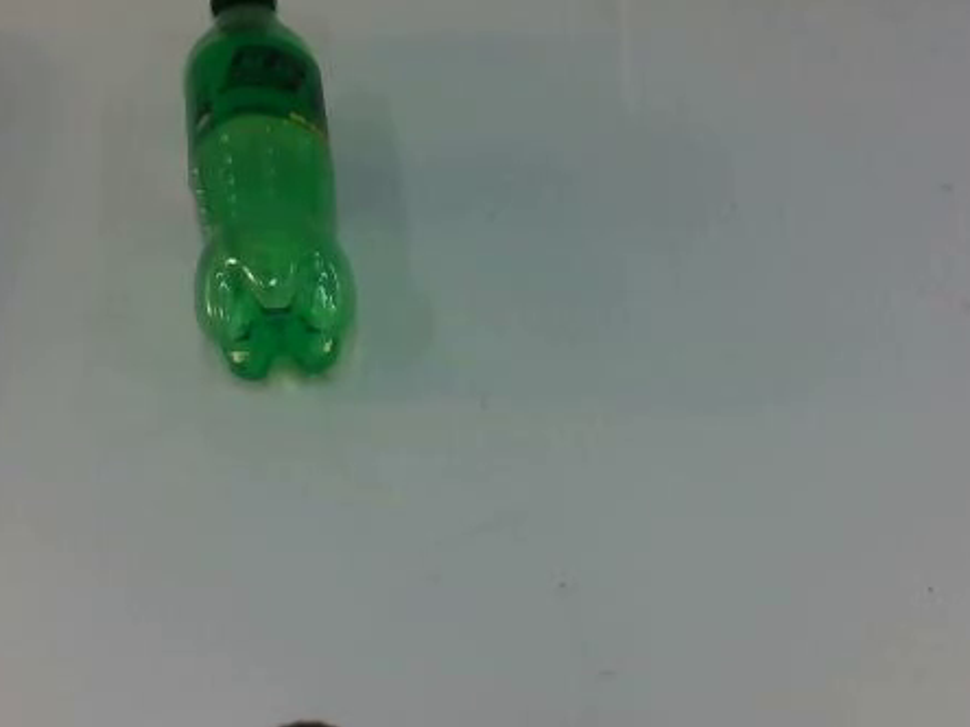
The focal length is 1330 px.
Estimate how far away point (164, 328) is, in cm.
54.2
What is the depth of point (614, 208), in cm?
58.6
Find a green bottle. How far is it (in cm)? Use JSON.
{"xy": [271, 269], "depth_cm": 49.6}
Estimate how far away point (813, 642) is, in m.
0.442
